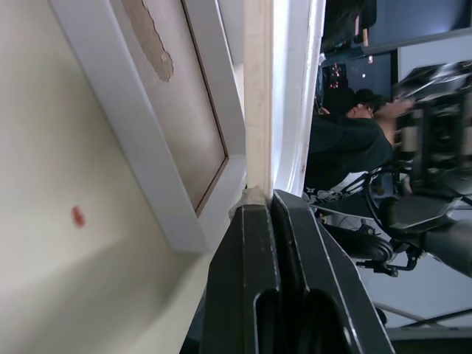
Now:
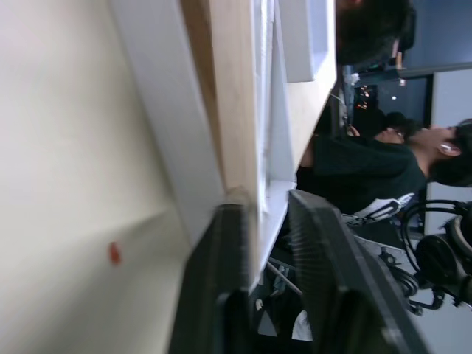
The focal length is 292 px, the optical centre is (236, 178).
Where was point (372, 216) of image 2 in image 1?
[347, 190]
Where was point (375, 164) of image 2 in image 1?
[346, 139]
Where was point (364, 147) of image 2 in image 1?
[335, 125]
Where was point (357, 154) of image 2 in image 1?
[327, 131]
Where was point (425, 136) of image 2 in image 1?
[389, 109]
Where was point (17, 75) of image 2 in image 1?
out of view
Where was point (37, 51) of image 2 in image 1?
out of view
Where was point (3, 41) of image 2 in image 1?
out of view
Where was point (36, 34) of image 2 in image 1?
out of view
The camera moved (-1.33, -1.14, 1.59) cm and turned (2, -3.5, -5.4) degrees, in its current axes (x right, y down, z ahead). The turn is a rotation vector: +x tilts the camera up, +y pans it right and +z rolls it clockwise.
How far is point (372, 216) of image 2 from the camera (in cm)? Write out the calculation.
Match in image 1: (347, 190)
Lens distortion: small
Without the rotation = (347, 190) rotated by (-2, 3.5, 5.4) degrees = (366, 212)
Disparity in x = 366 - 372 = -6 px, too small to triangulate
Depth ≈ 97.6 cm
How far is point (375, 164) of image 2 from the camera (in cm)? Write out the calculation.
Match in image 1: (346, 139)
Lens distortion: small
Without the rotation = (346, 139) rotated by (-2, 3.5, 5.4) degrees = (369, 160)
Disparity in x = 369 - 375 = -6 px, too small to triangulate
Depth ≈ 89.4 cm
